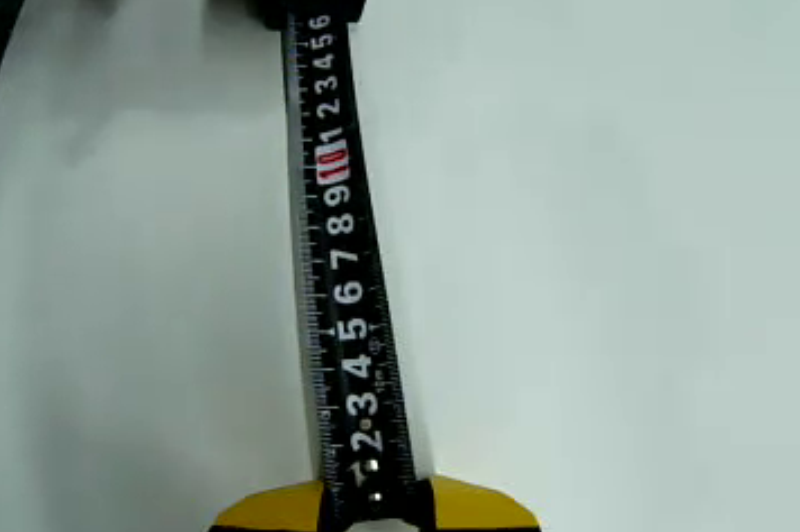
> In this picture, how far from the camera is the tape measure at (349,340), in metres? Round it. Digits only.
0.12
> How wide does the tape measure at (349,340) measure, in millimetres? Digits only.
22
